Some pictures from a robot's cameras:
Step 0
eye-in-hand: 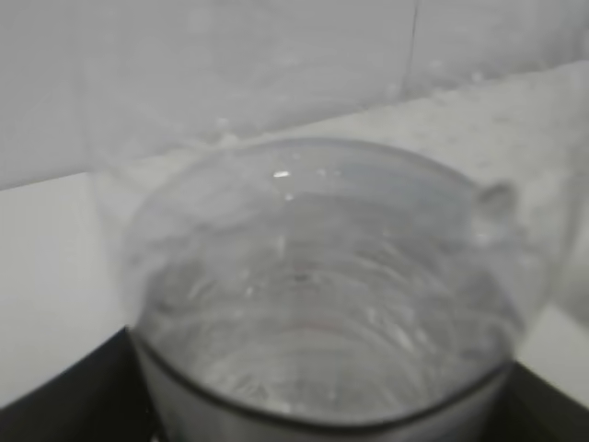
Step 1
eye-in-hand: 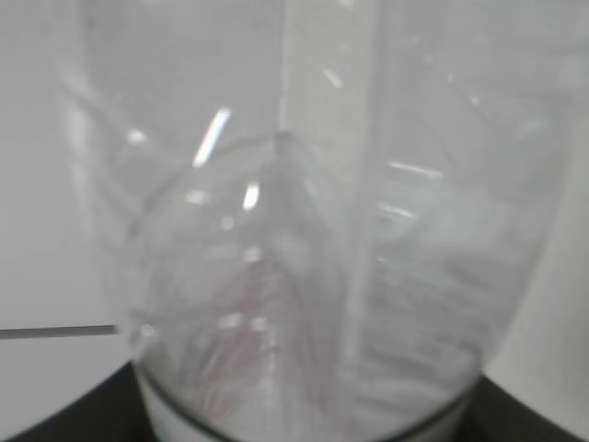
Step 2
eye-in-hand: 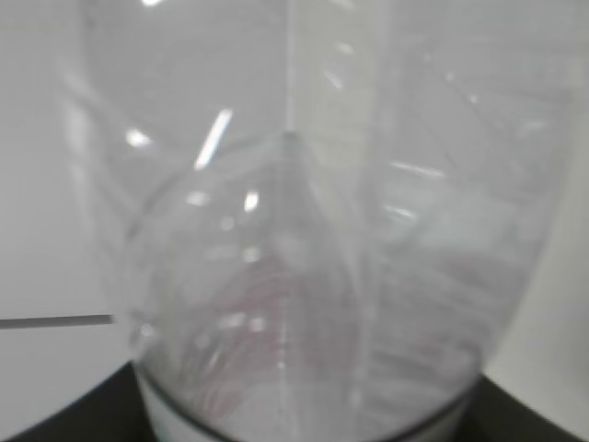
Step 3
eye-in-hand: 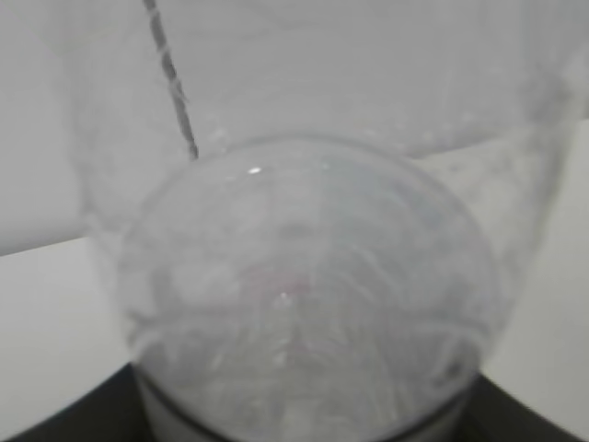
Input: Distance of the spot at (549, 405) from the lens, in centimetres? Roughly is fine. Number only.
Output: 21
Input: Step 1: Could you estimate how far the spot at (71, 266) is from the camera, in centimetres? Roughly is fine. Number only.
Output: 37
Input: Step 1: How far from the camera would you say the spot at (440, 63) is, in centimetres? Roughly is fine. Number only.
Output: 35
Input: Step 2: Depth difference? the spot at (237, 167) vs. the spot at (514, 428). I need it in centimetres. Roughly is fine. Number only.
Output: 29
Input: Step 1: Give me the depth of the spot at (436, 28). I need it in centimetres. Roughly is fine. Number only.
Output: 34
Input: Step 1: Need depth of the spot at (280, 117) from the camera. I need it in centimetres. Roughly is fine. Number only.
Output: 35
